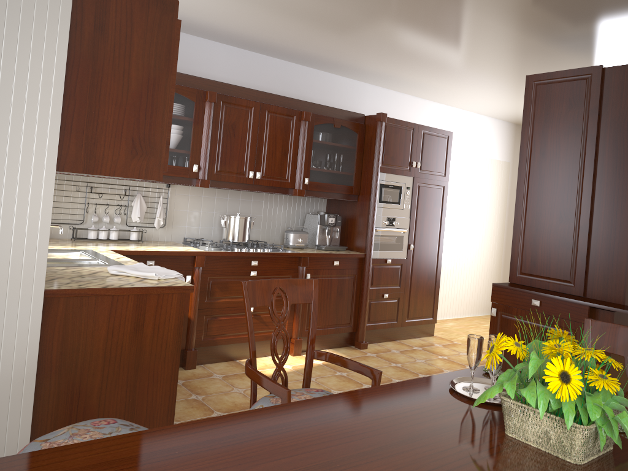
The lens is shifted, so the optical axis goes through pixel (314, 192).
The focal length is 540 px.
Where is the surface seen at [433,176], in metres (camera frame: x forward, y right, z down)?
(5.21, 1.15, -0.15)

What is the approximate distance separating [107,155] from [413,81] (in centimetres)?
362

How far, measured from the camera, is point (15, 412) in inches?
74.7

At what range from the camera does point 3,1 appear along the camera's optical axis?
173 cm

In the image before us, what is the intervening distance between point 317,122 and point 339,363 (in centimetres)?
281

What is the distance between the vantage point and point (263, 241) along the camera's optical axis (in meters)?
4.51

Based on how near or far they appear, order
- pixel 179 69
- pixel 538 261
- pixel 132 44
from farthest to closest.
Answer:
1. pixel 179 69
2. pixel 538 261
3. pixel 132 44

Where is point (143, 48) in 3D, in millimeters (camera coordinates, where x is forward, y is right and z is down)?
(2233, -701, -593)

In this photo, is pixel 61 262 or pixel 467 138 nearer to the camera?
pixel 61 262

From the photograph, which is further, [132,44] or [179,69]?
[179,69]

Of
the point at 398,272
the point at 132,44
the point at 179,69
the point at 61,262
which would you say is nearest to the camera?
the point at 132,44

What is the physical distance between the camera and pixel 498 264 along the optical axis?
6.91m

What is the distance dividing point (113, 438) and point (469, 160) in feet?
19.5

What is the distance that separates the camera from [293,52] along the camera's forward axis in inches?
178

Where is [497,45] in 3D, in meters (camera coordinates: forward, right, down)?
(3.85, 1.31, -1.04)

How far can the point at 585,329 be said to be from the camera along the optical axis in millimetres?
1703

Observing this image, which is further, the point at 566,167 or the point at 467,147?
the point at 467,147

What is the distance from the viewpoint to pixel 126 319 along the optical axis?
2214 mm

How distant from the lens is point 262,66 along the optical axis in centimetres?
468

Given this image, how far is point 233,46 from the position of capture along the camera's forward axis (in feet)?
14.8

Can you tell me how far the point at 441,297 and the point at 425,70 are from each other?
2.78 meters

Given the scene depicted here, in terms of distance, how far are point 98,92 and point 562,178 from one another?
8.98 ft

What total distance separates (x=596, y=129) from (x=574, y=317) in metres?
1.13
